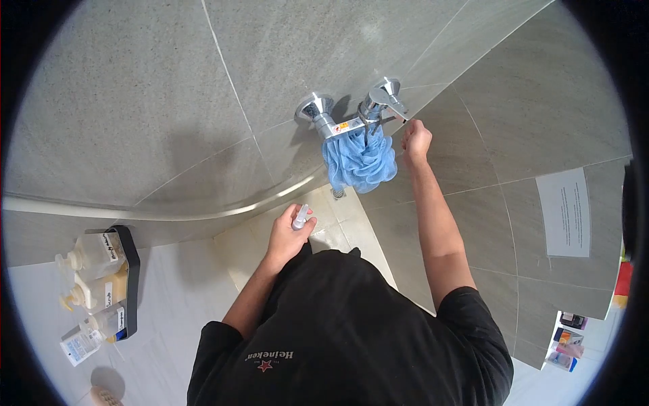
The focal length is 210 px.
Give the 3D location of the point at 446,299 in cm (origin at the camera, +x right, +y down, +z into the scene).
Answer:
(20.4, 14.1, 27.0)

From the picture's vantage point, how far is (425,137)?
0.431 meters

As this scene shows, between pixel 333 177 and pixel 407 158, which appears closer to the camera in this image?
pixel 333 177

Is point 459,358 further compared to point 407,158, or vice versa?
point 407,158

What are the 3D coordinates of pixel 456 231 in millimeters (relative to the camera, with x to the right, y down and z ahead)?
(271, 38, 354)

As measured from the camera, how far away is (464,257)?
0.322 meters

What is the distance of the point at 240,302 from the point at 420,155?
0.517 m

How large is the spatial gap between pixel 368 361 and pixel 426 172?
1.305 ft

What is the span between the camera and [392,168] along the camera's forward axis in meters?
0.384

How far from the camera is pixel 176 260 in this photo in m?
0.778

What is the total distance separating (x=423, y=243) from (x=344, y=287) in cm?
19.2

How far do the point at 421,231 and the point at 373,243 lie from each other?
3.551 ft

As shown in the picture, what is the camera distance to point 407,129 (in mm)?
481

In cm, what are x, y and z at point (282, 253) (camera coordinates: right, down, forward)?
(-7.8, 8.1, 40.5)

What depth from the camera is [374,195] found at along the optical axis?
54.50 inches

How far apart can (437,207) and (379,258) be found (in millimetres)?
1152

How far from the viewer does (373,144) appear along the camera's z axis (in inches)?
13.81

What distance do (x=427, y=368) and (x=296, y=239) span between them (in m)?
0.328

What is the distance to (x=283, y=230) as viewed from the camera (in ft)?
1.365

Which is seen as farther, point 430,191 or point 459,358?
point 430,191

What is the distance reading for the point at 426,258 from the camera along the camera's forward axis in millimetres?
381

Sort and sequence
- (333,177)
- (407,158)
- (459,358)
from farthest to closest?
(407,158)
(333,177)
(459,358)

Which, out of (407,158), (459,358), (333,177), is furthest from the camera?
(407,158)
